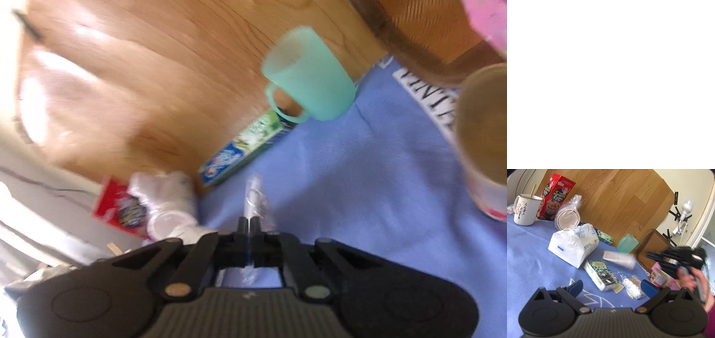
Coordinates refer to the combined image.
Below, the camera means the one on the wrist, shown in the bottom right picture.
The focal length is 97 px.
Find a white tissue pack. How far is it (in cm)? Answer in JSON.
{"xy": [573, 246], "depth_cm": 17.4}
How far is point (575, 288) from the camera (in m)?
0.104
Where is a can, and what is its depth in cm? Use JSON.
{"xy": [658, 276], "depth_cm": 37.3}
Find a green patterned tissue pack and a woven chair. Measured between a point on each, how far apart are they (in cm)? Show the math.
Green patterned tissue pack: at (602, 274), depth ≈ 19.8 cm
Woven chair: at (652, 245), depth ≈ 61.0 cm
Gap in the image plane ≈ 31.0 cm
Depth gap = 61.0 - 19.8 = 41.2 cm
Total distance = sqrt(gap in the image plane^2 + depth gap^2) = sqrt(31.0^2 + 41.2^2) = 51.6 cm
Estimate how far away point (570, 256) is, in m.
0.180
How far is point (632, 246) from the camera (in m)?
0.498
